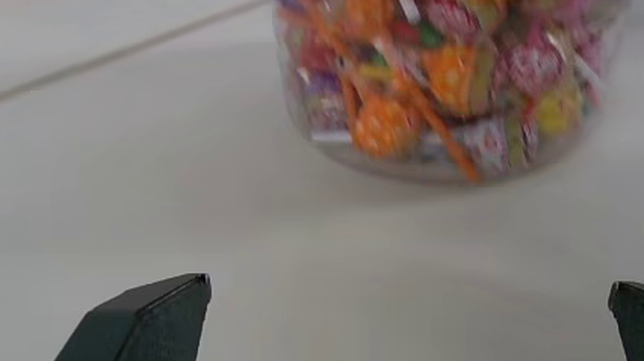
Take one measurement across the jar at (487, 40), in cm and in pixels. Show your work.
Real size ≈ 11.4 cm
Edges: (277, 40), (619, 40)
Size in pixels = 619 − 277 = 342 px
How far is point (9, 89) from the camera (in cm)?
26.9
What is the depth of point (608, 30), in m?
0.187
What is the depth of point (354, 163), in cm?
21.6
